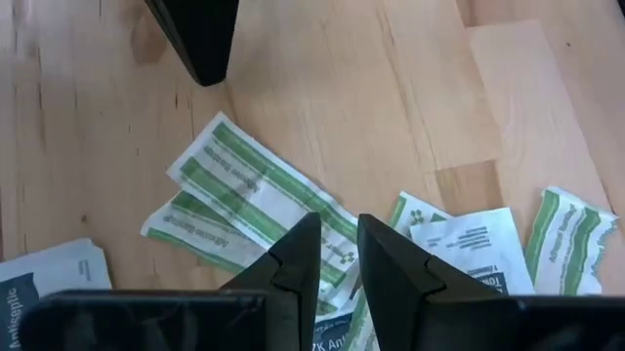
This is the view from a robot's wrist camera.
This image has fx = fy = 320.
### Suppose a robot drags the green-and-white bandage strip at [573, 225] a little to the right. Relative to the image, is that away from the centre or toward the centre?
away from the centre

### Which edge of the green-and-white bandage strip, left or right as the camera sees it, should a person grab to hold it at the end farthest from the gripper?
right

